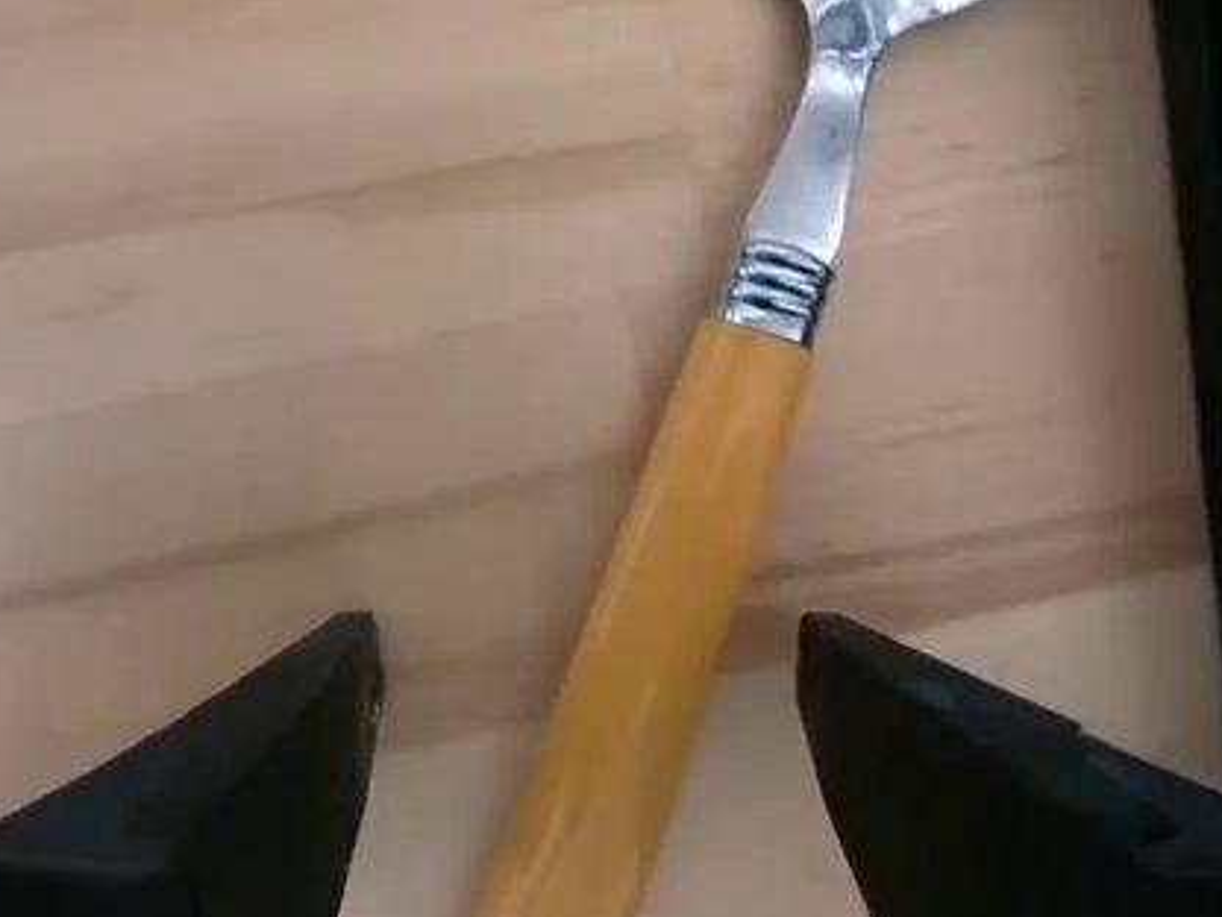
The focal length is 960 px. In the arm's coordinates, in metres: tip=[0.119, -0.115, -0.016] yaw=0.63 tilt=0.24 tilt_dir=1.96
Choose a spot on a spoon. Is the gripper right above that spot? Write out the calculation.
Spoon: at (709, 480)
Going straight down, the gripper lands at: (603, 646)
Gap right in the picture ~ 0.011 m
Gap up in the picture ~ 0.020 m
Picture right, in the arm's axes = (cos(yaw), sin(yaw)) = (cos(0.63), sin(0.63)) = (0.808, 0.589)
Picture up, in the arm's axes = (-sin(yaw), cos(yaw)) = (-0.589, 0.808)
Move = gap right * picture right + gap up * picture up = 0.011 * (0.808, 0.589) + 0.020 * (-0.589, 0.808) = (-0.003, 0.023) m
Goal = tip + move = (0.119, -0.115) + (-0.003, 0.023) = (0.116, -0.092) m
Distance to move = sqrt((-0.003)**2 + 0.023**2) = 0.023 m
Lined up (within 0.02 m)? 0.023 >= 0.02, so no
